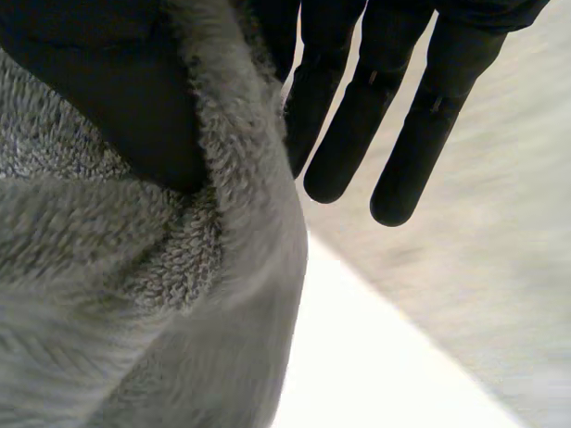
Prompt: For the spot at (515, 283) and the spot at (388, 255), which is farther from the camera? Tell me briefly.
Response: That's the spot at (388, 255).

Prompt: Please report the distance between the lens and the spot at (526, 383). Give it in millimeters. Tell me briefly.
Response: I'd say 422 mm.

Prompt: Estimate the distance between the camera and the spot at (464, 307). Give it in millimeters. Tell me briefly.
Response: Depth: 443 mm.

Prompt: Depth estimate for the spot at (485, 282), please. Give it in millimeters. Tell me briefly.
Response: I'd estimate 429 mm.

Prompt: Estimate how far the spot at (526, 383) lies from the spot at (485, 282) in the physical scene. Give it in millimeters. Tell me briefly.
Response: Approximately 124 mm.

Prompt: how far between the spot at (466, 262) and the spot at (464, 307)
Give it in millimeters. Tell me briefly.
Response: ~55 mm

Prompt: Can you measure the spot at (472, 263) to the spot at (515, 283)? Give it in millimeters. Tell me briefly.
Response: Looks like 49 mm.

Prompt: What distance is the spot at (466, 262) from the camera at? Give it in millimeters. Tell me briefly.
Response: Estimated at 436 mm.

